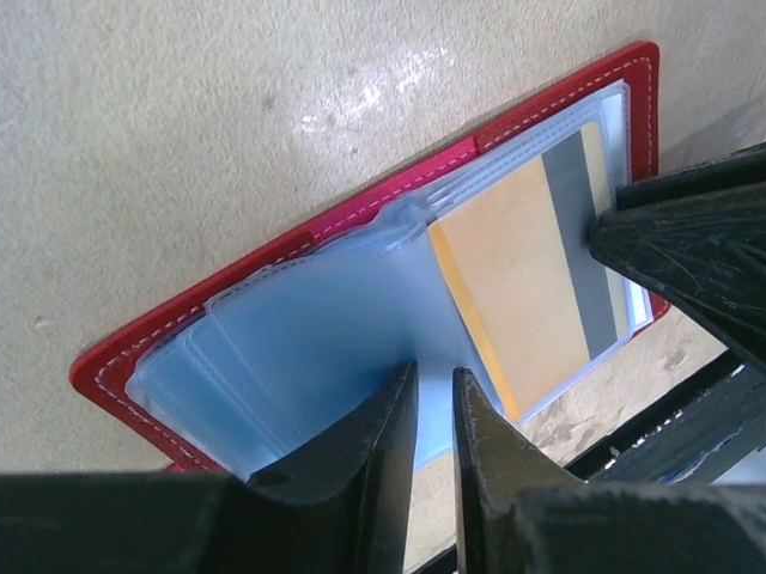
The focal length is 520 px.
Q: lateral offset of the red card holder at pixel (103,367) from the end effector's fingertips. (Unit: inches)
2.7 inches to the left
Depth estimate for the red card holder, please. (Unit: inches)
4.3 inches
